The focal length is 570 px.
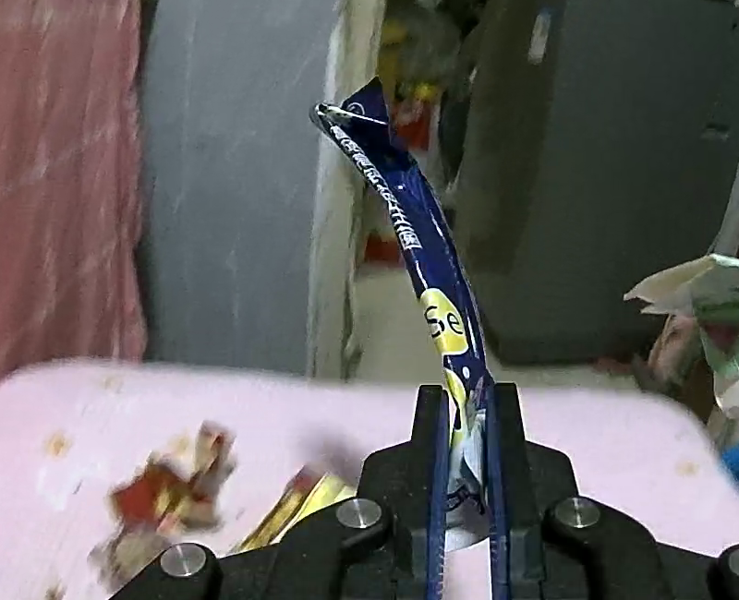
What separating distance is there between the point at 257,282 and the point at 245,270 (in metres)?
0.022

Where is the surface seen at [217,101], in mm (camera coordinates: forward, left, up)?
(587, 174, 215)

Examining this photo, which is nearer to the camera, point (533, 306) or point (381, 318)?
point (533, 306)

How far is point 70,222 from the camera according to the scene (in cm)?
41.8

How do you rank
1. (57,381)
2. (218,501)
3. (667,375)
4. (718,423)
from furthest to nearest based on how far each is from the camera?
1. (667,375)
2. (718,423)
3. (57,381)
4. (218,501)

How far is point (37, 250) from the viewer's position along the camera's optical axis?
0.373 meters

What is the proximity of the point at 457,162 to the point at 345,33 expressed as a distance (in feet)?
3.429

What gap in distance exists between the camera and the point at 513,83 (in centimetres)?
110.0

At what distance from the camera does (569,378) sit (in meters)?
1.202

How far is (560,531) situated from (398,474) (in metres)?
0.029

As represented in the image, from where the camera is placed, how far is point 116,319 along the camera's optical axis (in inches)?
21.08

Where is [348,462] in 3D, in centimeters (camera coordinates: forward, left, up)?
(28.3, 1.2, -8.3)

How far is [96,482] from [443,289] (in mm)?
209

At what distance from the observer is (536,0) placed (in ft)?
3.186

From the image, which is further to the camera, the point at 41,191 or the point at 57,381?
the point at 41,191

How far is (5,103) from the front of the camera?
0.292 m

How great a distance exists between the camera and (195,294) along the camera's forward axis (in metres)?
0.697

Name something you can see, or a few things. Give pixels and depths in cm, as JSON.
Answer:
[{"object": "blue wrapper", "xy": [418, 244], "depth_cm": 12.8}]
